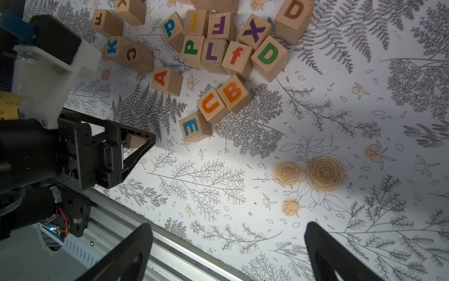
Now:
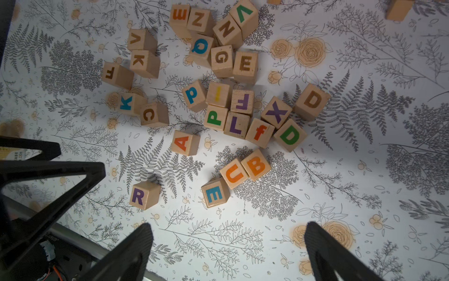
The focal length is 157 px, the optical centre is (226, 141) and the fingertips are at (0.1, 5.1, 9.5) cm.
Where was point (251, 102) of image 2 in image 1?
[227, 25]
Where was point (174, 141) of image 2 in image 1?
[154, 77]
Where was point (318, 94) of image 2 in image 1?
[300, 2]
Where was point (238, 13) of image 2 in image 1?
out of view
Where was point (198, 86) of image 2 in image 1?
[176, 17]
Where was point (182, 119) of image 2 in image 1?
[166, 62]
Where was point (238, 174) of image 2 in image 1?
[213, 104]
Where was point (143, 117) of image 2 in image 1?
[126, 57]
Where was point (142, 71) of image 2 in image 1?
[126, 14]
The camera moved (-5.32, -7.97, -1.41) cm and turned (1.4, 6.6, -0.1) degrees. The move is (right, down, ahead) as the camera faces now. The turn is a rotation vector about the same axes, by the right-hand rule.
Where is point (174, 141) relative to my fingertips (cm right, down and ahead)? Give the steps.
In image 1: (154, 77)
Lens distortion: small, but non-square pixels can throw off triangulation
Depth ≈ 22.8 cm
Right of the camera = (x − centre x) × depth ÷ focal length = (174 − 226) × 22.8 ÷ 157 = -7.6 cm
Down from the camera = (y − centre y) × depth ÷ focal length = (141 − 141) × 22.8 ÷ 157 = 0.0 cm
Offset = (right, down, depth) − fingertips = (-7.6, 0.0, 22.8) − (0.1, 5.1, 9.5) = (-7.7, -5.1, 13.3) cm
If I closed now, would that point be between the fingertips? no
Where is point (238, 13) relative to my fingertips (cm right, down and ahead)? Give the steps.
In image 1: out of view, so can't triangulate
Depth ≈ 21.4 cm
Right of the camera ≈ 1.6 cm
Down from the camera ≈ -16.3 cm
Offset = (right, down, depth) − fingertips = (1.6, -16.3, 21.4) − (0.1, 5.1, 9.5) = (1.5, -21.4, 11.9) cm
If I closed now, would that point be between the fingertips? no
